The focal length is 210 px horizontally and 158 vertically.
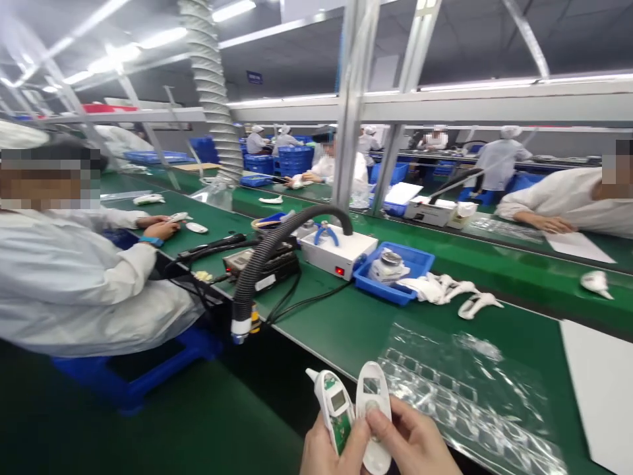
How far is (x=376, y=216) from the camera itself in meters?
0.93

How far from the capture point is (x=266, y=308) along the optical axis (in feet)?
1.47

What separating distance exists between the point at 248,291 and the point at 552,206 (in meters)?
1.24

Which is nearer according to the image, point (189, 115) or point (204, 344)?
point (189, 115)

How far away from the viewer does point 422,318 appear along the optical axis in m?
0.44

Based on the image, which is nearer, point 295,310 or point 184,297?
point 295,310

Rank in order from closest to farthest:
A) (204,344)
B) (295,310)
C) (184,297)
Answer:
1. (295,310)
2. (184,297)
3. (204,344)

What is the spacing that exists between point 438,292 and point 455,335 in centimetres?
10.7

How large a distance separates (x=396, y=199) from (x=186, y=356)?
1.32m

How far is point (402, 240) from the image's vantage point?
982 mm

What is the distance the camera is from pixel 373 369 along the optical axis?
271 mm

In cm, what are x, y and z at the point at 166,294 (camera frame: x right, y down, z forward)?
(-49.8, 25.2, 68.9)

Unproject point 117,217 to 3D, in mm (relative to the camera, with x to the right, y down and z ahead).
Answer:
(-742, -100, 763)

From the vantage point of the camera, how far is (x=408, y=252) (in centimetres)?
59.9

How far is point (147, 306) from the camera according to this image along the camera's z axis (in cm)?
63.5

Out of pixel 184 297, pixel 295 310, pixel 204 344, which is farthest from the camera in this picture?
pixel 204 344

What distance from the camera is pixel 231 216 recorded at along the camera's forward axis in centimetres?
92.3

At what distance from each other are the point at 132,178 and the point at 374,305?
227.1 centimetres

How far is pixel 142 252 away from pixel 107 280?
0.407 ft

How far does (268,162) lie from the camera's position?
14.837ft

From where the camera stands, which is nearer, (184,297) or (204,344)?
(184,297)

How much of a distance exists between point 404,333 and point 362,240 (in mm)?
275

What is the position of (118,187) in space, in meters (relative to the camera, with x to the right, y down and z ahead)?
(-1.577, -0.529, 1.623)
